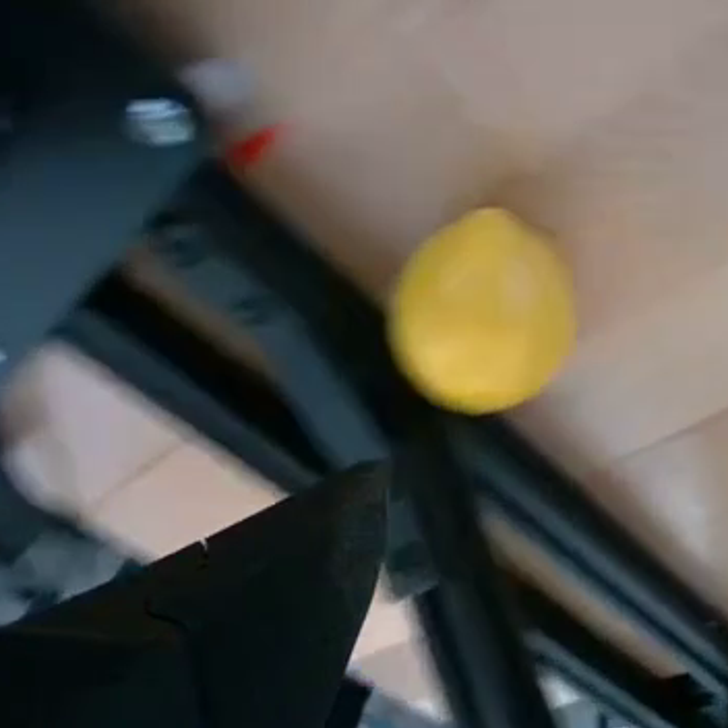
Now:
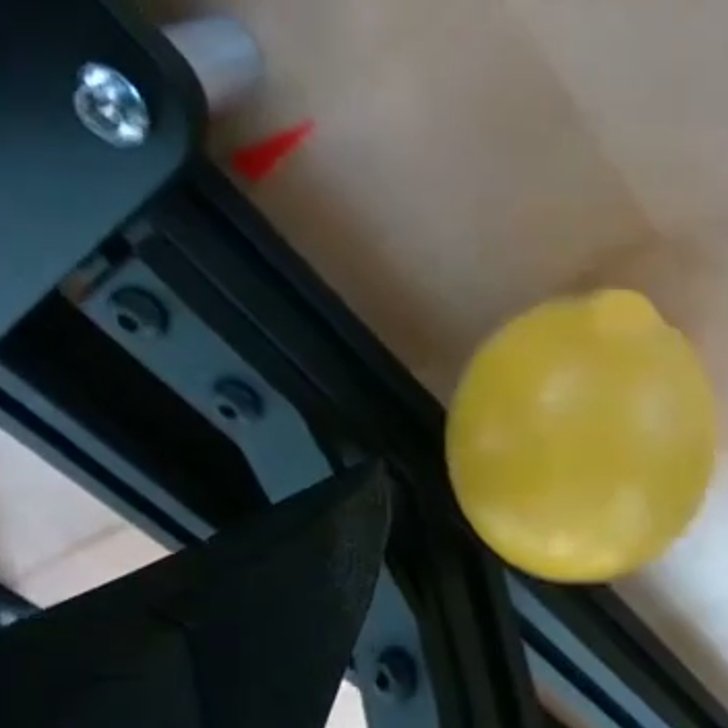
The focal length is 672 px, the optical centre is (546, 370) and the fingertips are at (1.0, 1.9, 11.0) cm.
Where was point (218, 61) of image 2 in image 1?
[215, 87]
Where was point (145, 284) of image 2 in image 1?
[187, 238]
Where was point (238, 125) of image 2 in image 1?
[236, 126]
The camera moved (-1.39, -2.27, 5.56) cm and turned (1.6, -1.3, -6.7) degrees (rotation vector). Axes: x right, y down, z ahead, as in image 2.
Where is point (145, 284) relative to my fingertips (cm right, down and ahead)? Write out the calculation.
Same point in image 1: (187, 238)
Lens distortion: small
Corrected for the turn = (187, 238) rotated by (-1.6, 1.3, 6.7) degrees = (225, 219)
Parallax in x = 225 - 145 = 80 px
Pixels from centre = 225 - 546 = -321 px
Depth = (focal length * move right - pixels from centre * move ahead) / parallax = (672 * (-1.39) - (-321) * 5.56) / 80 = (-934.08 - (-1784.76)) / 80 = 850.68 / 80 = 10.6 cm
Right of the camera = (x - centre x) * depth / focal length = (145 - 546) * 10.6 / 672 = -6.3 cm
Down from the camera = (y - centre y) * depth / focal length = (284 - 370) * 10.6 / 672 = -1.4 cm
From the fingertips = (right, down, depth) - fingertips = (-6.3, -1.4, 10.6) - (1.0, 1.9, 11.0) = (-7.3, -3.3, -0.4) cm
Between the fingers? no
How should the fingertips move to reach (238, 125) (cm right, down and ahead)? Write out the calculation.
Same point in image 1: (236, 126)
Lens distortion: small
Corrected for the turn = (236, 126) rotated by (-1.6, 1.3, 6.7) degrees = (286, 116)
Parallax in x = 286 - 238 = 48 px
Pixels from centre = 286 - 546 = -260 px
Depth = (focal length * move right - pixels from centre * move ahead) / parallax = (672 * (-1.39) - (-260) * 5.56) / 48 = (-934.08 - (-1445.6)) / 48 = 511.52 / 48 = 10.7 cm
Right of the camera = (x - centre x) * depth / focal length = (238 - 546) * 10.7 / 672 = -4.9 cm
Down from the camera = (y - centre y) * depth / focal length = (125 - 370) * 10.7 / 672 = -3.9 cm
From the fingertips = (right, down, depth) - fingertips = (-4.9, -3.9, 10.7) - (1.0, 1.9, 11.0) = (-5.9, -5.8, -0.3) cm
Between the fingers? no
